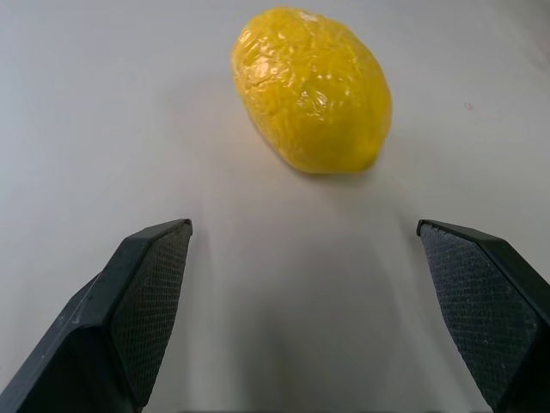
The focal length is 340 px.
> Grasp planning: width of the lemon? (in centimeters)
approx. 4.7 centimetres
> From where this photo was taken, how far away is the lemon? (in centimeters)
approx. 10.6 centimetres
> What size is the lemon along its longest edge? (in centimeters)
approx. 6.6 centimetres
